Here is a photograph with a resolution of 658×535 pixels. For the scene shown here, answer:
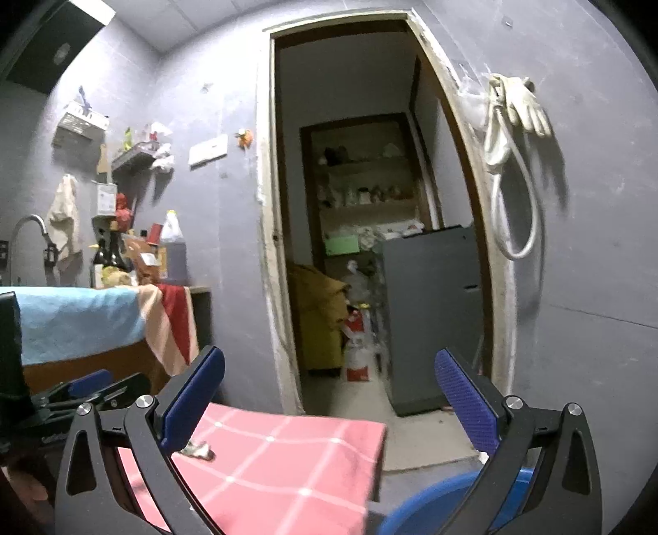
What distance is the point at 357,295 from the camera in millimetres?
1739

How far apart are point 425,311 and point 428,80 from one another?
1407 mm

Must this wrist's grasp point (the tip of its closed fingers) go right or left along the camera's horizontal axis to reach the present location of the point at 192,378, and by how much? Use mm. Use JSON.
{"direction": "left", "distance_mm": 52}

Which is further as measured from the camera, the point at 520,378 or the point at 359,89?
the point at 359,89

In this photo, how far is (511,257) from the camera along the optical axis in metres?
0.533

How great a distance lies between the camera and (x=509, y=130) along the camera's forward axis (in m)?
0.473

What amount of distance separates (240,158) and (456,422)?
1.395 metres

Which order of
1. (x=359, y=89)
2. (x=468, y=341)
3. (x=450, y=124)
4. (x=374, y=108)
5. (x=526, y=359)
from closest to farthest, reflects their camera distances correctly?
(x=526, y=359), (x=450, y=124), (x=468, y=341), (x=359, y=89), (x=374, y=108)

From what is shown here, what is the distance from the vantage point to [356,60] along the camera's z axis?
126.4 centimetres

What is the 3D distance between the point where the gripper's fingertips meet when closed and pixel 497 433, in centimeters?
9.3

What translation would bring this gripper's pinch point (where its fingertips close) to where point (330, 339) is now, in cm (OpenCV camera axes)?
(2.8, 40.3, 153.8)

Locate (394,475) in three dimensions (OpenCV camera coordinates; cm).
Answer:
(24.3, 72.2, 67.0)

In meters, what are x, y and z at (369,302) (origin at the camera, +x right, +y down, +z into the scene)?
(0.296, 0.193, 1.704)

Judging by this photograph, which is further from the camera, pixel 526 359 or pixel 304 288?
pixel 304 288

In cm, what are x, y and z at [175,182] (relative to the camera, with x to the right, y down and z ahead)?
(-59.2, -35.9, 82.0)

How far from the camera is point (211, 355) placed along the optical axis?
3.80 inches

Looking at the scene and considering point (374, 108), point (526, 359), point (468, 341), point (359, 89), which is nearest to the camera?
point (526, 359)

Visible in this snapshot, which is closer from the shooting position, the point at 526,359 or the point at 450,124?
the point at 526,359

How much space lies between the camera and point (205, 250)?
79.2 cm

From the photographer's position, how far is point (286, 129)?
6.634 feet

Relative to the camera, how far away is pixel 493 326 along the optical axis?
2.233 feet

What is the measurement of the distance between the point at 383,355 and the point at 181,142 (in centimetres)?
150.7

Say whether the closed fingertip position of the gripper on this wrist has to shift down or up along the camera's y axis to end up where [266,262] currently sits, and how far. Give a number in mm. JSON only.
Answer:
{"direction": "up", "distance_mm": 73}

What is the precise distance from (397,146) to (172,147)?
5.781 ft

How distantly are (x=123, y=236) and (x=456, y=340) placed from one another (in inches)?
54.35

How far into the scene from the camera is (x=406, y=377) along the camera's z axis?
3.386 ft

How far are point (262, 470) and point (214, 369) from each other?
0.818 feet
